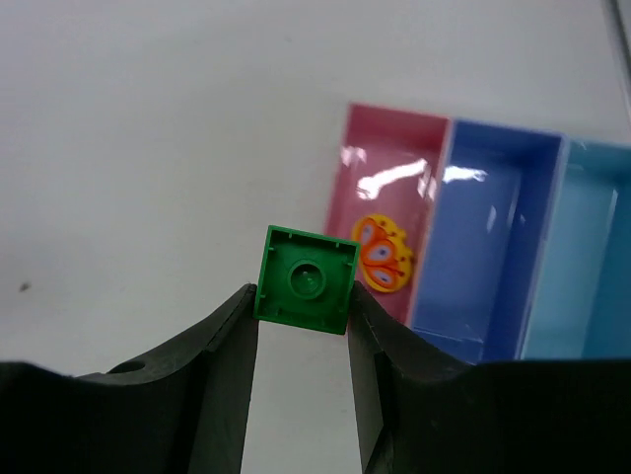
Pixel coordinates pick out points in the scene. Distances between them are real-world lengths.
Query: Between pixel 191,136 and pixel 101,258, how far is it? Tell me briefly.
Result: Straight line: 0.155 m.
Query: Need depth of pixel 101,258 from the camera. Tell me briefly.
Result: Roughly 0.394 m from the viewpoint.
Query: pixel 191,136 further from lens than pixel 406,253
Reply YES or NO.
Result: YES
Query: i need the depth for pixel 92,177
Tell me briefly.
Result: It's roughly 0.399 m from the lens.
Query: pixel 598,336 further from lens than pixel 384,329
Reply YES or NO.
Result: YES
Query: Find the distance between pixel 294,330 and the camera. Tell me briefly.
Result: Maybe 0.358 m.
